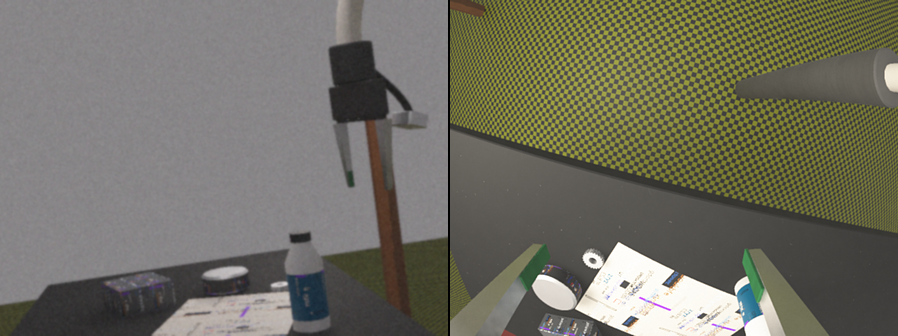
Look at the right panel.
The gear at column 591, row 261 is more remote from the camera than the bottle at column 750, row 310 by 49 mm.
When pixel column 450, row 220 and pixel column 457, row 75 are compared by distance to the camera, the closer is pixel column 450, row 220.
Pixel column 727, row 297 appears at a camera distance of 325 mm.
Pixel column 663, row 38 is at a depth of 912 mm.
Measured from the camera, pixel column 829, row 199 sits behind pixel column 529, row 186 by 859 mm.
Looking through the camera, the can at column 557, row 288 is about 285 mm away.
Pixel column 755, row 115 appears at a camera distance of 1007 mm.
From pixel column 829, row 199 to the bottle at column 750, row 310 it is 1212 mm.
